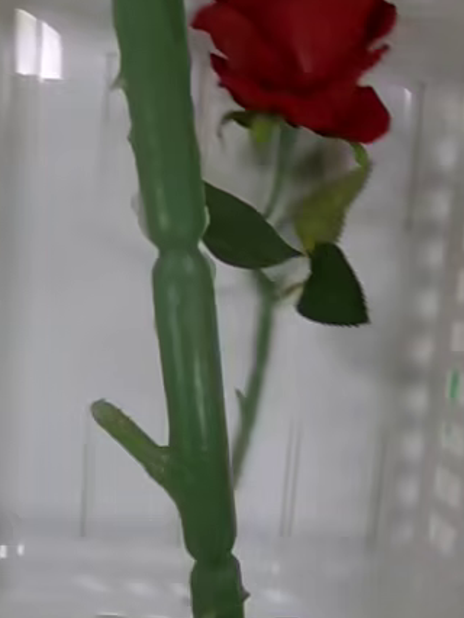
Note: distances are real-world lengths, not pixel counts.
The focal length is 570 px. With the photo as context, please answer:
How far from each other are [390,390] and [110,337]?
149mm

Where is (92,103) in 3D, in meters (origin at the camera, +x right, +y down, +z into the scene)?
(-0.071, -0.103, 0.295)

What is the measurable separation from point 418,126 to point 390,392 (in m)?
0.137

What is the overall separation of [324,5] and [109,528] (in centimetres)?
26.6

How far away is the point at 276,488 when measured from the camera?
0.979 ft

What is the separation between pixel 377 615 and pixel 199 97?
28.6cm

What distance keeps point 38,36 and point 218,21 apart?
0.099m

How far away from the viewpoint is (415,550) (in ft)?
0.969

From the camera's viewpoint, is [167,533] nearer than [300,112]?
No

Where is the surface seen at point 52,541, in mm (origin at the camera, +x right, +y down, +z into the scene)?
(-97, 126, 297)

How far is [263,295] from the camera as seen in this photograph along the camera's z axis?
0.295 meters

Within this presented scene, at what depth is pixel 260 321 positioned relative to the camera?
0.296 metres

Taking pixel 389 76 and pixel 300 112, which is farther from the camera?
pixel 389 76

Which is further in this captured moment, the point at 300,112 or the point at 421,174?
the point at 421,174

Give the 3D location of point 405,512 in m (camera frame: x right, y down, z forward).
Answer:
(0.093, 0.110, 0.299)

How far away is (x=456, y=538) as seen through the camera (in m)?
0.268

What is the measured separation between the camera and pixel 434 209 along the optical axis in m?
0.298

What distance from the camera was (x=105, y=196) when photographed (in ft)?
0.968

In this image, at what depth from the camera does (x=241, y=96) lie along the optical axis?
26.4cm

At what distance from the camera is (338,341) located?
29.8 cm

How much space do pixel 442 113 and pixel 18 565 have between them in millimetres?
326
